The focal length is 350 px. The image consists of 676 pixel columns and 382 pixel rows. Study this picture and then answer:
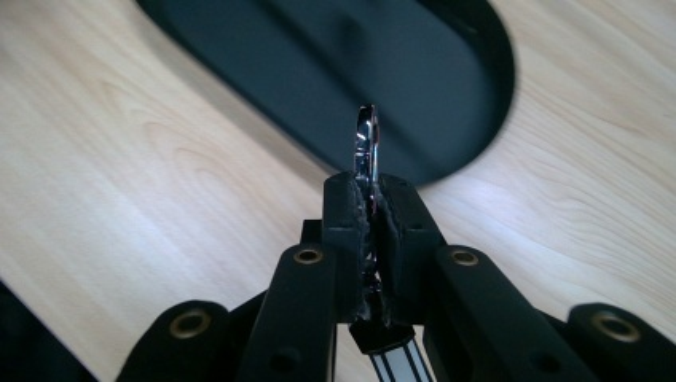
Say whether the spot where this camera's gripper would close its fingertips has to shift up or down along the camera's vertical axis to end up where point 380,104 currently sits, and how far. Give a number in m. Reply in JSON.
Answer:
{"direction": "up", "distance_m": 0.067}

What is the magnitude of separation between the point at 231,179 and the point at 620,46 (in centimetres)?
29.6

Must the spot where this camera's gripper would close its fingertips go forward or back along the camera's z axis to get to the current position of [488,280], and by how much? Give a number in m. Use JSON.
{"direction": "back", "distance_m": 0.046}

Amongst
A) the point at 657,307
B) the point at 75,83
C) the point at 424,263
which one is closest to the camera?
the point at 424,263

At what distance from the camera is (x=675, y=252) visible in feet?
0.75

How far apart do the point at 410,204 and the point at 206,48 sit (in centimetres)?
22.6

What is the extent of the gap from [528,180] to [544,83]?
0.07m

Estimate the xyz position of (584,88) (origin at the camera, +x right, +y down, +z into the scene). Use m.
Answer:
(0.177, -0.074, 0.246)

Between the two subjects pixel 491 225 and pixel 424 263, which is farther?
pixel 491 225

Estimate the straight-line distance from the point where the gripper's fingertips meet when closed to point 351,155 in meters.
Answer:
0.13

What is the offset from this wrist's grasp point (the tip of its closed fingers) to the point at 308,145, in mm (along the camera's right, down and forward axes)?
(-29, -38, 127)

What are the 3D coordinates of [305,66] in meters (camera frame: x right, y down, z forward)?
(-0.023, -0.089, 0.247)

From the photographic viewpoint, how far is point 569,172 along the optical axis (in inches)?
9.31

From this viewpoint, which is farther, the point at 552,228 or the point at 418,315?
the point at 552,228

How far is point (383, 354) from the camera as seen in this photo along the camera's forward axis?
0.286 feet

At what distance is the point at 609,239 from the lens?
0.752ft

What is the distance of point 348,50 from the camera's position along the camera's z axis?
24.9cm

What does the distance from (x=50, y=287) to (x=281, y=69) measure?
0.21m

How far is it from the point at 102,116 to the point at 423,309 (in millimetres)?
262

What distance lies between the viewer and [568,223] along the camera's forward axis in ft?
0.76

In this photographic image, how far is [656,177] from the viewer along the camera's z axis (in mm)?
236

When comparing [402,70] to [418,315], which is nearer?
[418,315]

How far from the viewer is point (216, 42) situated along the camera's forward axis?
25.1 centimetres

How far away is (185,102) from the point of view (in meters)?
0.25

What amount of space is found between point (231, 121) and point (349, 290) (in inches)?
7.72

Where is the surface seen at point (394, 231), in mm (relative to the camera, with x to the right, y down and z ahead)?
(13, 9, 80)

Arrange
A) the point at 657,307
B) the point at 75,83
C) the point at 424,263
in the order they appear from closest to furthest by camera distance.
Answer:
the point at 424,263
the point at 657,307
the point at 75,83
